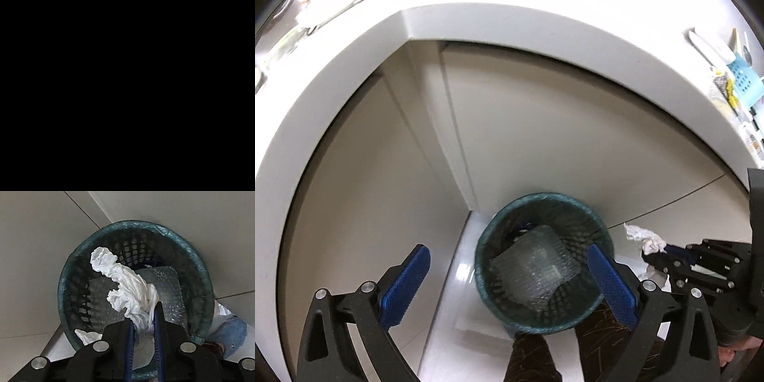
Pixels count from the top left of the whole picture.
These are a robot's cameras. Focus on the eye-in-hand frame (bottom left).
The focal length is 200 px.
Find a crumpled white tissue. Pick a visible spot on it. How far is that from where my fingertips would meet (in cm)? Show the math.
Where the fingertips would meet: at (147, 315), depth: about 12.9 cm
Crumpled white tissue: at (127, 282), depth: about 12.7 cm
Ahead = object depth - fingertip depth = 12.7 - 12.9 = -0.2 cm
Right of the fingertips: about -1.3 cm
Down from the fingertips: about -2.2 cm
Distance = sqrt(ahead^2 + right^2 + down^2) = sqrt((-0.2)^2 + (-1.3)^2 + (-2.2)^2) = 2.6 cm
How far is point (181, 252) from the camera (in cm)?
35.4
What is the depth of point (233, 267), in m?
0.294
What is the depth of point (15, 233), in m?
0.345
